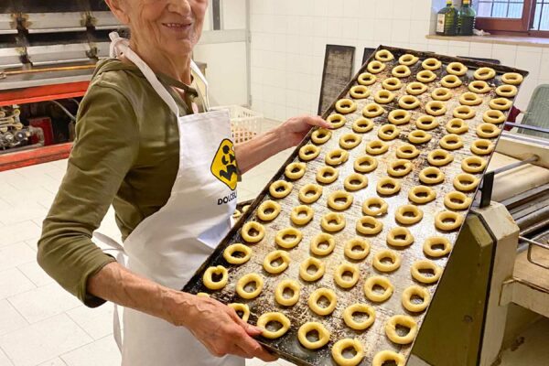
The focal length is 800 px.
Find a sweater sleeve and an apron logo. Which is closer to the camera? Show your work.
Sweater sleeve: at (89, 188), depth ~ 119.7 cm
Apron logo: at (225, 164), depth ~ 147.6 cm
Comparison: 119.7 < 147.6
Closer: sweater sleeve
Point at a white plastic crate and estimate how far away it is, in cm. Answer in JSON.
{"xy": [242, 122], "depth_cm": 334.7}
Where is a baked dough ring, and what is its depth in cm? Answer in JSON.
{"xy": [401, 323], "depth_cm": 125.7}
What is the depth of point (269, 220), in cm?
147.9
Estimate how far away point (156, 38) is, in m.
1.347
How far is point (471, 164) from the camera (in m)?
1.507
